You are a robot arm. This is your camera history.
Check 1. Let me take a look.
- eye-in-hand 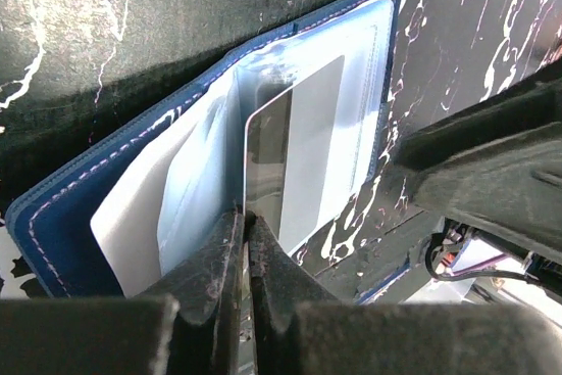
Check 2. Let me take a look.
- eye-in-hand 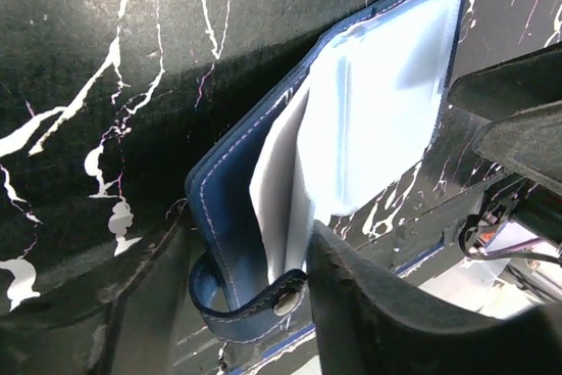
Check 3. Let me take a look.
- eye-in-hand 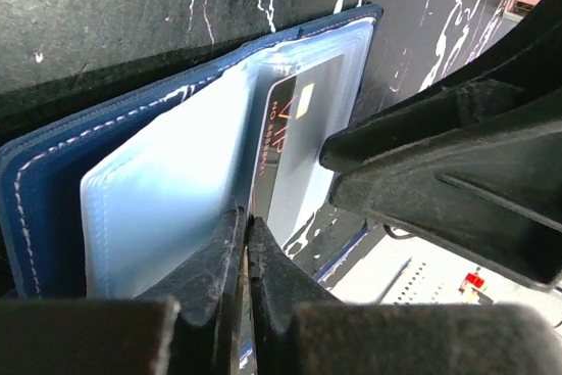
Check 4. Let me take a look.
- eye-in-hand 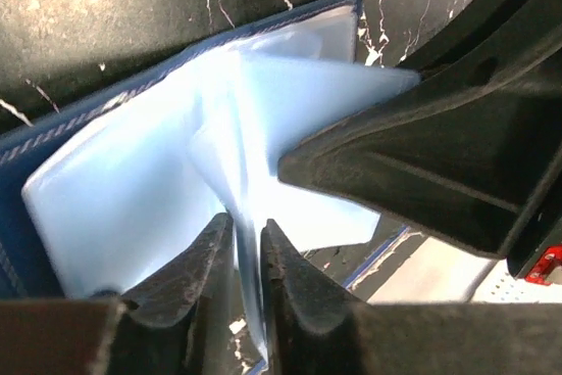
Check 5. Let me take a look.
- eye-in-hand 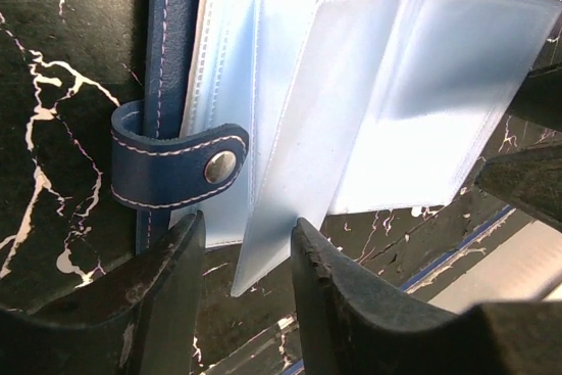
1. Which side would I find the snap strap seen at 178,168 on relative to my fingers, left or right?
left
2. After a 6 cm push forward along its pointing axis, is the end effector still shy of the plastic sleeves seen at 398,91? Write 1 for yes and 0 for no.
0
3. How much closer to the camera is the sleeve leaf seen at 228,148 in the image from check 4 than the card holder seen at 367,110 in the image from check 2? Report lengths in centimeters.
3.1
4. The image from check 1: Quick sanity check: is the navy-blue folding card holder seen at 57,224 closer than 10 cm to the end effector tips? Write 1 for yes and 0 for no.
1
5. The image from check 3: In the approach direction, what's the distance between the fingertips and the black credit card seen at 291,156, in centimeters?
2.1
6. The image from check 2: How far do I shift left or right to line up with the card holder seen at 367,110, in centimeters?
5.0 right
